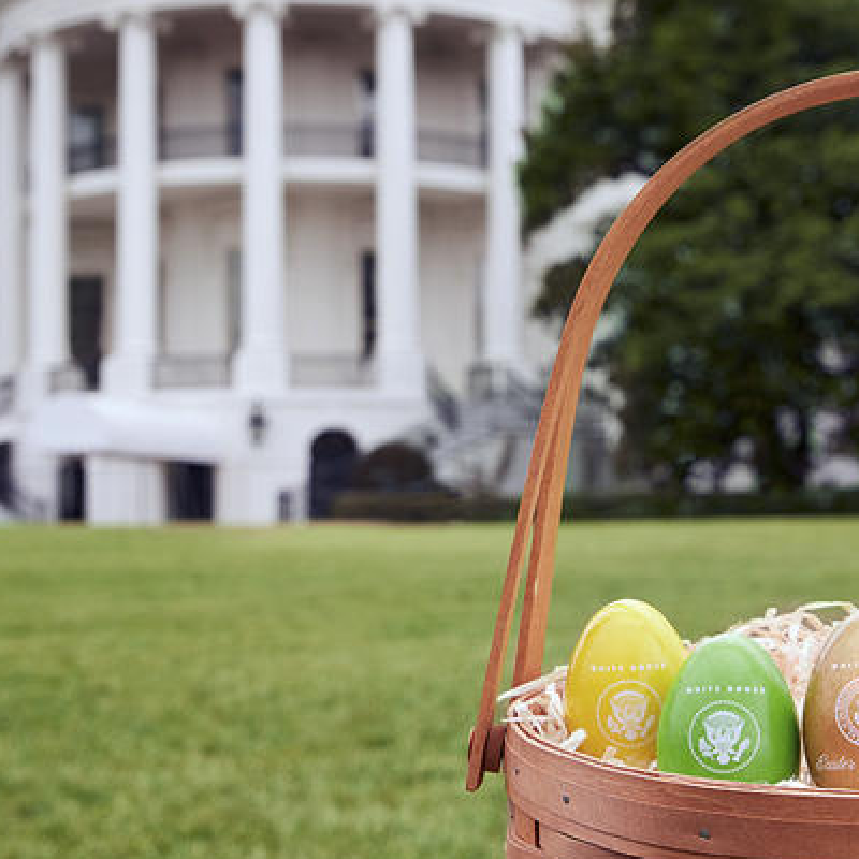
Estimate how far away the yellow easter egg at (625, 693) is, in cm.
115.5
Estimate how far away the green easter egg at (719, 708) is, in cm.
104.6
